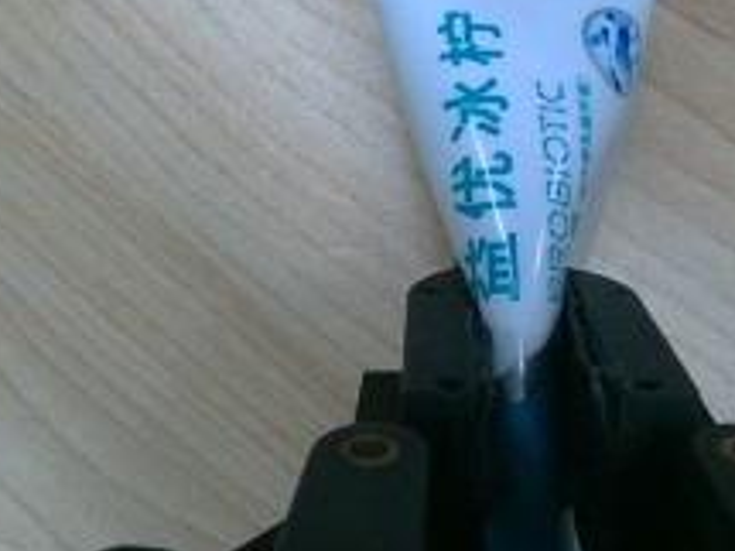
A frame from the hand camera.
Input: Guess how far the white toothpaste tube at [521, 94] is from the lens.
Output: Approx. 8.5 centimeters.
Input: Out of the spot at pixel [623, 66] and the spot at pixel [141, 237], which is closer in?
Output: The spot at pixel [623, 66].
Input: Report the depth value at the spot at pixel [511, 477].
Output: Approx. 8.7 centimeters.
Input: distance from camera to the spot at pixel [610, 412]?
Output: Approx. 7.5 centimeters.
